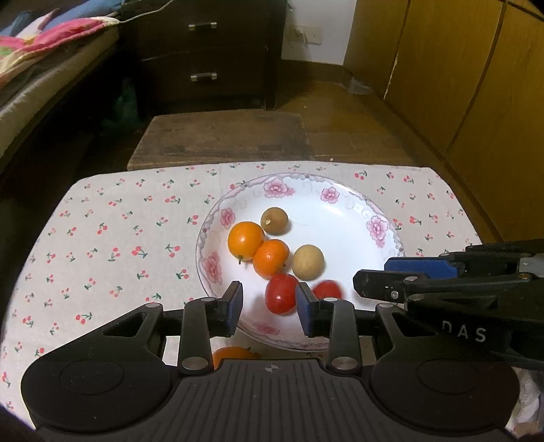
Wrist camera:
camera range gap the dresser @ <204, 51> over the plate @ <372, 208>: 44 centimetres
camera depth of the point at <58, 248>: 22 centimetres
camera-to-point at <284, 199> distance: 27 centimetres
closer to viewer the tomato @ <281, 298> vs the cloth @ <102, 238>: The tomato
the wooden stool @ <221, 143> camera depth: 36 centimetres
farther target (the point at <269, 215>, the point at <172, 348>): The point at <269, 215>
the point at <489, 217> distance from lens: 52 centimetres
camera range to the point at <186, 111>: 87 centimetres
